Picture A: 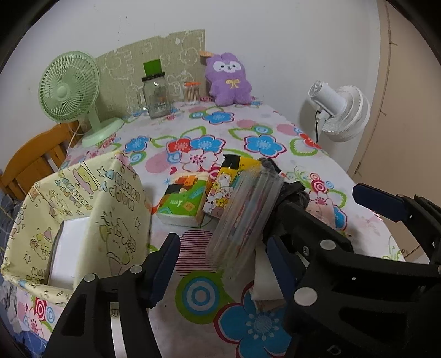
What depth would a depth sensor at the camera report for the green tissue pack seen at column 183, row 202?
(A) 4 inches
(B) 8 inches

B

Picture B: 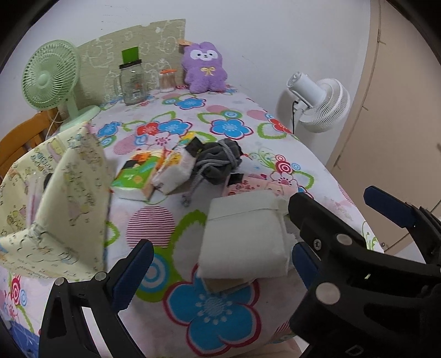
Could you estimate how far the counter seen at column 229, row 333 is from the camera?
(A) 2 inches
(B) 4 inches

B

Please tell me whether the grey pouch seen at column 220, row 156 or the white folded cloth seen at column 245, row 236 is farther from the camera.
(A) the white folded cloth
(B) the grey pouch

B

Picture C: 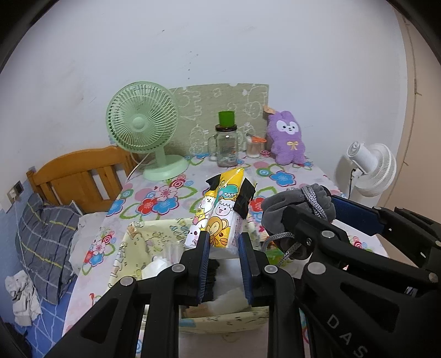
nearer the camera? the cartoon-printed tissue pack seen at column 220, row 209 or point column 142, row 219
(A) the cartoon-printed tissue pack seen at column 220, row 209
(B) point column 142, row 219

A

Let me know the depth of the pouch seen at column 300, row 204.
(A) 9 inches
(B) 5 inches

B

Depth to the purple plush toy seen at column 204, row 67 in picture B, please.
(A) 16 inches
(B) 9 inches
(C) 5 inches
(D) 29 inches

A

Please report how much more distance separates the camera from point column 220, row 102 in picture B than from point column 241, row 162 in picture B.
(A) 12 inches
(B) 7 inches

B

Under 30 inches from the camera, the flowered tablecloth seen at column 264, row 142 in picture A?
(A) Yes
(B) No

A

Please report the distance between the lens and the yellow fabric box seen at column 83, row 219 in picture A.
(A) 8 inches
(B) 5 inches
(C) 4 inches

A

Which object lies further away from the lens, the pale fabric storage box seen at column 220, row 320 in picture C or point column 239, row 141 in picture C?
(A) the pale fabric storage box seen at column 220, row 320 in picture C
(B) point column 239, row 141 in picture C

B

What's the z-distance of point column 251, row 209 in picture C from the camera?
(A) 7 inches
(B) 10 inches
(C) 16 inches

C

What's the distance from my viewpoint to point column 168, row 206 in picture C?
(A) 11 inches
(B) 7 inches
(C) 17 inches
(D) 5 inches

C

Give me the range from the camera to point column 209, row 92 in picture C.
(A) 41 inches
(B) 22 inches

B

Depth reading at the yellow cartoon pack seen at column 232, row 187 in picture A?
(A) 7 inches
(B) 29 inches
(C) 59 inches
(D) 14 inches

A

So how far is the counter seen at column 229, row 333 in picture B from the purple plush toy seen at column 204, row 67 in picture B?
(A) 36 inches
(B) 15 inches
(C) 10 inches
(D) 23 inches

D

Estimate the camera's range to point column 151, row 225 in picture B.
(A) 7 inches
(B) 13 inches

A

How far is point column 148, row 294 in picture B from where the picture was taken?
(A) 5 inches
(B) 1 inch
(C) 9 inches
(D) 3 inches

A

